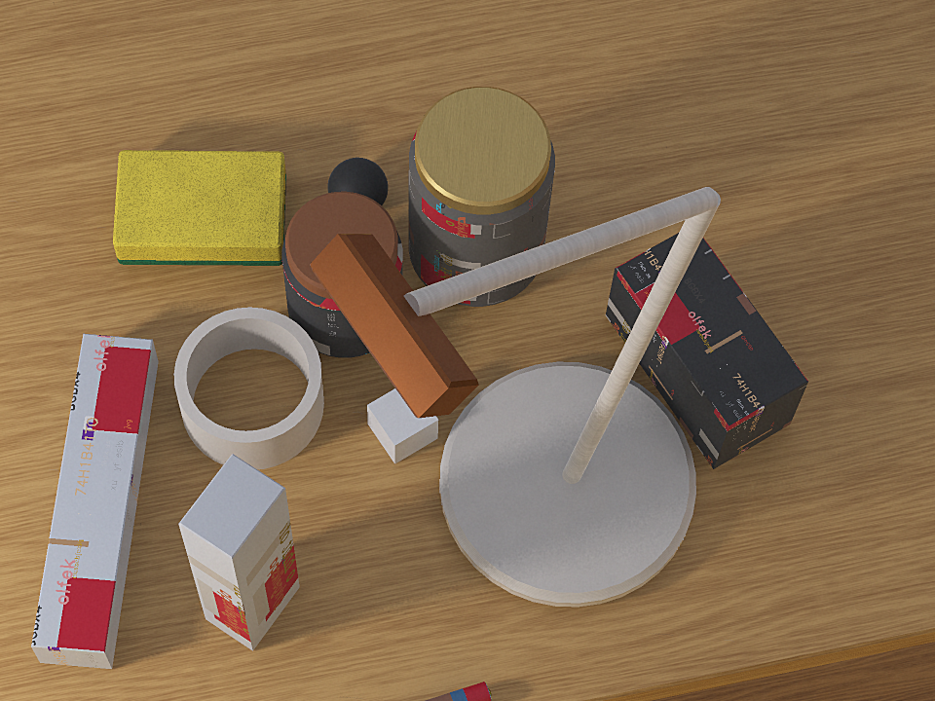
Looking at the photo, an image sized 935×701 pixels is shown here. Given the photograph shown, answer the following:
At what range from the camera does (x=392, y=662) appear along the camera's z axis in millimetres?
1351

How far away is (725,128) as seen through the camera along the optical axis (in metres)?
1.507

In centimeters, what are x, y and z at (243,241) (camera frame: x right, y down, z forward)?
(-14.4, -7.0, 142.9)

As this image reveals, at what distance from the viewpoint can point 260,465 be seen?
1.393 meters

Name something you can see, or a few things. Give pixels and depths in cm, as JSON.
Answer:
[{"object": "cube", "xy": [399, 426], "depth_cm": 137.8}, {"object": "box", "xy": [242, 551], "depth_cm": 119.7}]

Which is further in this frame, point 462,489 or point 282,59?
point 282,59

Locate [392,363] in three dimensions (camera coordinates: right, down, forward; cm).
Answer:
(-3.3, 0.6, 98.3)

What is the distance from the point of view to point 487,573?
1361 millimetres

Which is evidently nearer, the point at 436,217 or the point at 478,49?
the point at 436,217

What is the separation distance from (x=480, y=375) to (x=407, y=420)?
0.072 meters

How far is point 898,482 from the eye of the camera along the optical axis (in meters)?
1.406

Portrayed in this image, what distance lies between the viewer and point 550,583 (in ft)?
4.444

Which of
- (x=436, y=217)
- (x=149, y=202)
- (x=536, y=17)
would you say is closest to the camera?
(x=436, y=217)

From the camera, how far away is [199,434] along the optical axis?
1372 millimetres

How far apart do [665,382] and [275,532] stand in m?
0.298

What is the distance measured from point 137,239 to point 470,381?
50.1cm

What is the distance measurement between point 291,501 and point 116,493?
111 millimetres

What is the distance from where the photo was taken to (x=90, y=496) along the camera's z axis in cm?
135.0
